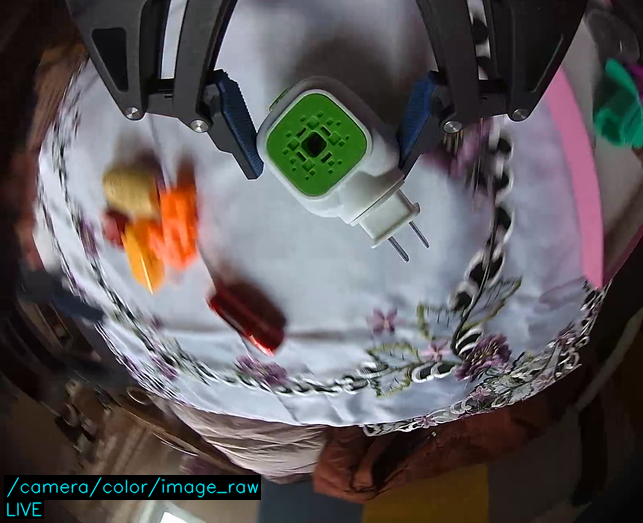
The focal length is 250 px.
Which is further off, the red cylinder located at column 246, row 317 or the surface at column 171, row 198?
the red cylinder located at column 246, row 317

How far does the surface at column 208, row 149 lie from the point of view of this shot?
14.0cm

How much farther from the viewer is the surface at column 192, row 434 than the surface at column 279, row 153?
48.6cm

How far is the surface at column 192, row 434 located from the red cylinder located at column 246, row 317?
84.4cm

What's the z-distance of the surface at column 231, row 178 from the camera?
14.8cm

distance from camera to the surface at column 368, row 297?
17.1cm

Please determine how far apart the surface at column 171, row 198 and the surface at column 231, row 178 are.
4.4cm

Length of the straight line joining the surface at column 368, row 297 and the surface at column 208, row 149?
14.9cm

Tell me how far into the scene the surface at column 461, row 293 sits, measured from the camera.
15.6cm

